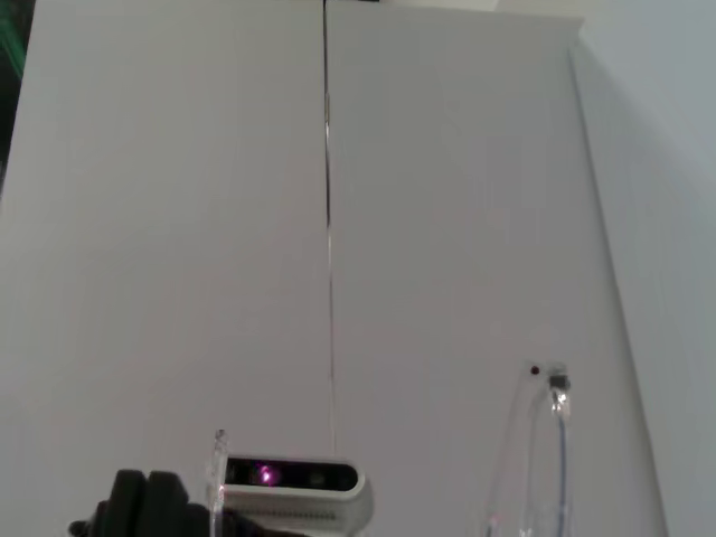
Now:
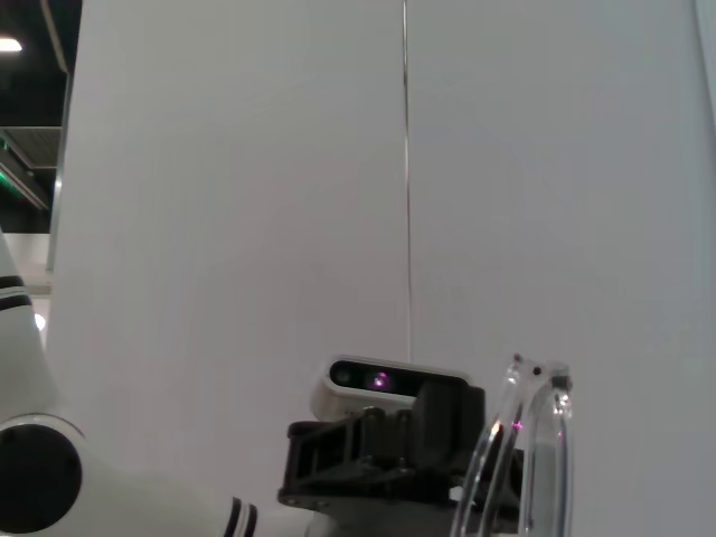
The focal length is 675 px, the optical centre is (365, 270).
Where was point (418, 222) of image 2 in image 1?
[341, 331]
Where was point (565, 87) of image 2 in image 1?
[476, 208]
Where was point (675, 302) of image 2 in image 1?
[581, 410]
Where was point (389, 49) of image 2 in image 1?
[315, 169]
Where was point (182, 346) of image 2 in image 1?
[99, 460]
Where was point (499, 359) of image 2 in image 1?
[418, 468]
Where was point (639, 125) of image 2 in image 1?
[543, 244]
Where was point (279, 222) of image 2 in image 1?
[204, 331]
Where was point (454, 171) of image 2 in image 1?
[376, 283]
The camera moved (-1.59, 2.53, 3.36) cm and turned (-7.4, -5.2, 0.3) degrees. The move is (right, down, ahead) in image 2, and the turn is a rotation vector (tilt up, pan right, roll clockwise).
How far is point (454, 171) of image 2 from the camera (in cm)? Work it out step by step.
Match in image 1: (376, 283)
Lens distortion: small
Without the rotation = (376, 283) rotated by (7.4, 5.2, -0.3) degrees = (438, 195)
Shift in y = 195 - 171 = 24 px
Pixels from centre = 195 - 270 = -75 px
Depth = (focal length * move down - pixels from centre * move ahead) / shift = (675 * 2.53 - (-75) * 3.36) / 24 = (1707.75 - (-252)) / 24 = 1959.75 / 24 = 81.7 cm
